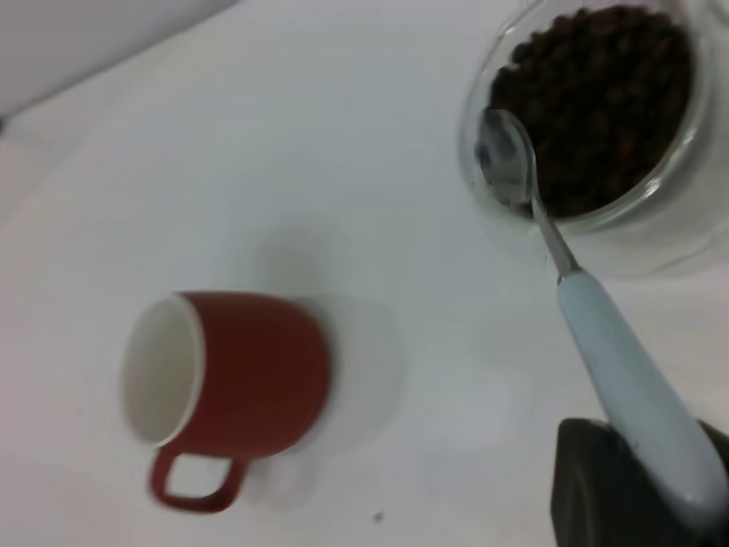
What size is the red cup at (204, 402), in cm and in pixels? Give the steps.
True size ≈ 10.7 cm
Edge pixels: (123, 402), (324, 402)
Size in pixels = 324 - 123 = 201 px
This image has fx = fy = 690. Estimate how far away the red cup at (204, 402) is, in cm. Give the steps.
Distance = focal length × true size / size in pixels = 690 × 10.7 / 201 = 36.7 cm
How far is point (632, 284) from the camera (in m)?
0.285
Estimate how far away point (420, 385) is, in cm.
35.0
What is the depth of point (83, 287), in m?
0.626
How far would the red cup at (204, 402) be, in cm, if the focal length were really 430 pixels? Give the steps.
Distance = focal length × true size / size in pixels = 430 × 10.7 / 201 = 22.9 cm
